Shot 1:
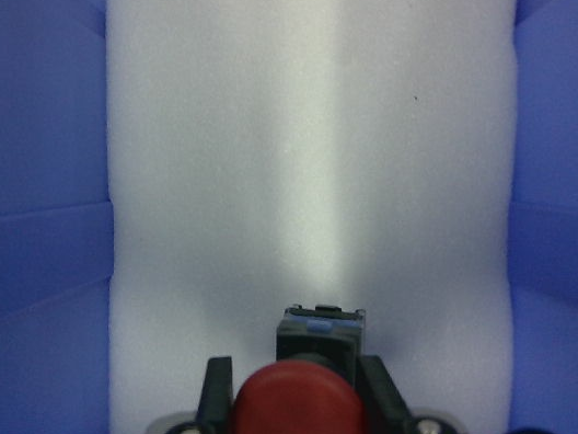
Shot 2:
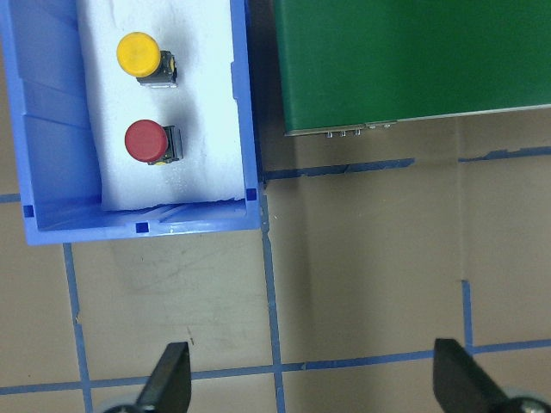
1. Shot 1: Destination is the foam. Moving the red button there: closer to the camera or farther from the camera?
farther
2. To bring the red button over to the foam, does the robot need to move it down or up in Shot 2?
up
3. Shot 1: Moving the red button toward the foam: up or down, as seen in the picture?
up
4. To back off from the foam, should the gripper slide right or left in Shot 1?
left
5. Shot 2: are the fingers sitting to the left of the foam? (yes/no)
no
